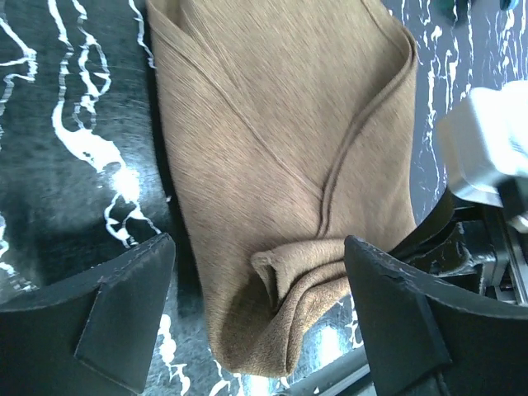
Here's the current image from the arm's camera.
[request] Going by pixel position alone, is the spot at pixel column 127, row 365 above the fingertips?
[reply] no
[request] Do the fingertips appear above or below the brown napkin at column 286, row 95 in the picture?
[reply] below
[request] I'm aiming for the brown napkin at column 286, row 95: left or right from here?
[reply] right
